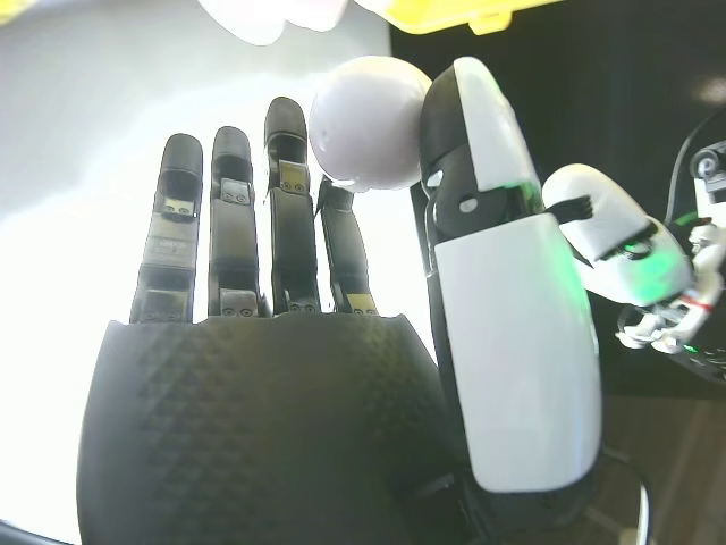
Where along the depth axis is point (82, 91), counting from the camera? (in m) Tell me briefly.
The camera sees point (82, 91) at a depth of 0.270 metres.
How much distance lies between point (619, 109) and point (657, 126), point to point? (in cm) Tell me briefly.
In the real scene, point (619, 109) and point (657, 126) are separated by 5.1 centimetres, point to point.
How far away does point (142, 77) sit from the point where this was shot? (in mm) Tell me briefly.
In camera coordinates, point (142, 77) has a depth of 292 millimetres.
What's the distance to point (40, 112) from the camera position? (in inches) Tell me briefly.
The z-distance from the camera to point (40, 112) is 10.2 inches.
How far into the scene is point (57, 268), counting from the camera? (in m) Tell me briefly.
Point (57, 268) lies at roughly 0.290 metres from the camera.
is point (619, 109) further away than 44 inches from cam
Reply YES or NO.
NO
